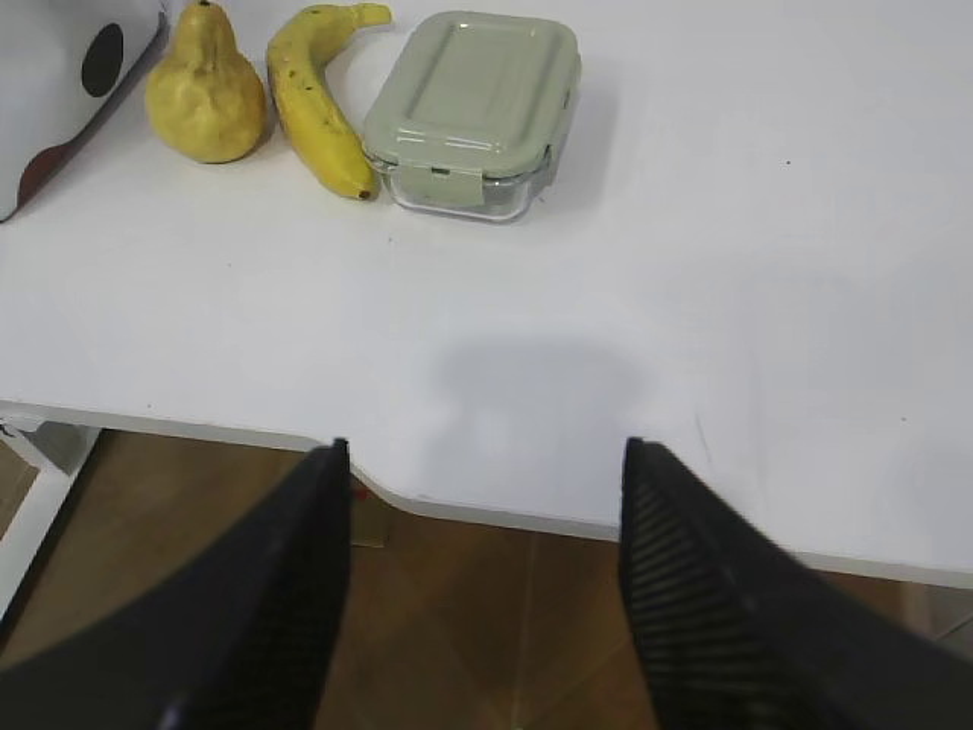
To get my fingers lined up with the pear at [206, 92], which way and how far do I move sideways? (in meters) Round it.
left by 0.15
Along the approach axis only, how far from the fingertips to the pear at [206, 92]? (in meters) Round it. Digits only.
0.36
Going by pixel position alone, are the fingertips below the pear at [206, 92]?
yes
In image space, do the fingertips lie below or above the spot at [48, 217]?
below
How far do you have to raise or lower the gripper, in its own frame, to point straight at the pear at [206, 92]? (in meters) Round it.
up by 0.02
